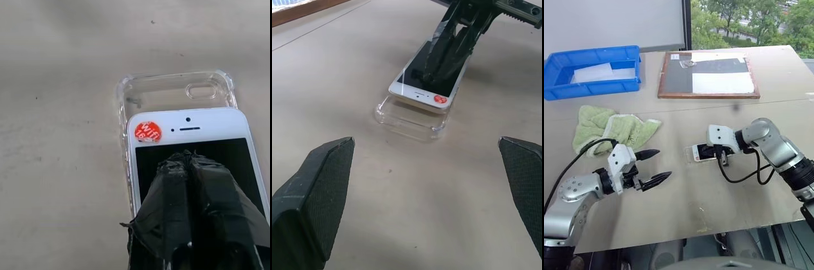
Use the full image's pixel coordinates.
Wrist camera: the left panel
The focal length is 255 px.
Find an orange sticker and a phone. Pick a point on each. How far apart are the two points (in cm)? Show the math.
Orange sticker: pixel (145, 131), depth ≈ 11.2 cm
Phone: pixel (221, 149), depth ≈ 11.5 cm
Difference in the image plane ≈ 3.5 cm
Depth difference = 11.5 - 11.2 = 0.3 cm
Total distance = √(difference in the image plane² + depth difference²) = √(3.5² + 0.3²) = 3.5 cm
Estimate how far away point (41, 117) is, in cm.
11.4
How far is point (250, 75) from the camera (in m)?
0.135
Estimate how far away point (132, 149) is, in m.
0.109
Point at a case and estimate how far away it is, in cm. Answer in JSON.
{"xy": [176, 94], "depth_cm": 12.9}
